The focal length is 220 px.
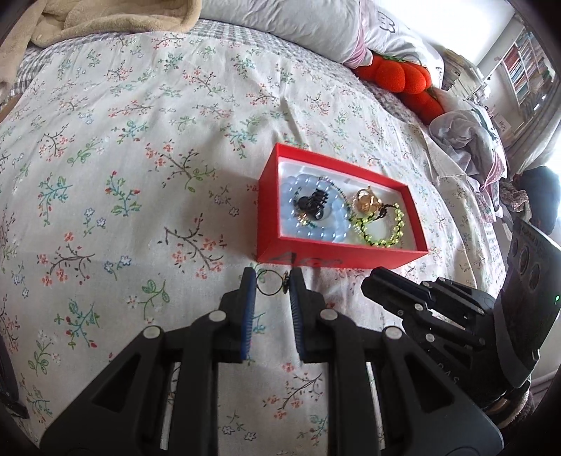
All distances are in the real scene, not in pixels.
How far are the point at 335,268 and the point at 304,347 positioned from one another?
0.154m

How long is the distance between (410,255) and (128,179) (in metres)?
0.287

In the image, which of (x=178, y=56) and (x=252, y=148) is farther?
(x=178, y=56)

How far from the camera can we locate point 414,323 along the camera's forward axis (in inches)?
4.12

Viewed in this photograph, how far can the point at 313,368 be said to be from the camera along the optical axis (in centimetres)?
15.8

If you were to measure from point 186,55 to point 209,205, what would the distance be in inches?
11.83

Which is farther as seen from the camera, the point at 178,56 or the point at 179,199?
the point at 178,56

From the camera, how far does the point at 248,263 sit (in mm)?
181

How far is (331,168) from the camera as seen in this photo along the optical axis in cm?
21.1

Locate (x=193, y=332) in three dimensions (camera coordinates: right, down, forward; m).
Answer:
(-0.028, 0.040, 0.067)

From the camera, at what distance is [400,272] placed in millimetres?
240

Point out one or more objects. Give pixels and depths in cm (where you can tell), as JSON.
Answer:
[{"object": "dark thin ring", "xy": [268, 288]}, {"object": "red box", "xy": [316, 253], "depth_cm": 16.9}, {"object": "blue bead bracelet", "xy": [337, 232]}, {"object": "gold ring", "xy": [366, 202]}, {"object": "green bead bracelet", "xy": [394, 230]}, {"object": "orange pumpkin plush", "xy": [400, 75], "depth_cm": 55.5}]

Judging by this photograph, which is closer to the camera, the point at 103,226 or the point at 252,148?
the point at 103,226

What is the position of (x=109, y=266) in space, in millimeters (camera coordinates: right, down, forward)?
(-123, 35, 128)

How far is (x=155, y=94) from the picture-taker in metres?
0.238

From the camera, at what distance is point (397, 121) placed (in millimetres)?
481

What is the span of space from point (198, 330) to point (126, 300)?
101 millimetres

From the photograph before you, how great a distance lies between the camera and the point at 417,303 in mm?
118
